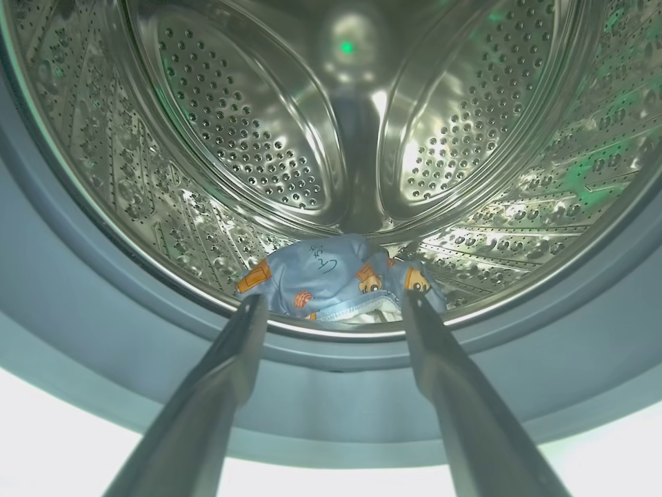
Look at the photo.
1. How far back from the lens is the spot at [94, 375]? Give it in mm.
149 millimeters, roughly.
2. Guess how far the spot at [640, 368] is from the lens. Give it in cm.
Roughly 13.1 centimeters.
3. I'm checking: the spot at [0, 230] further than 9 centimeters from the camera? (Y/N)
Y
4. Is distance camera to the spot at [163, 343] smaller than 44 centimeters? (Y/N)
Y
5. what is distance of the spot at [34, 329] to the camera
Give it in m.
About 0.137 meters.
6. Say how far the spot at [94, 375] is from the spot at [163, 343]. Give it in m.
About 0.039 meters.
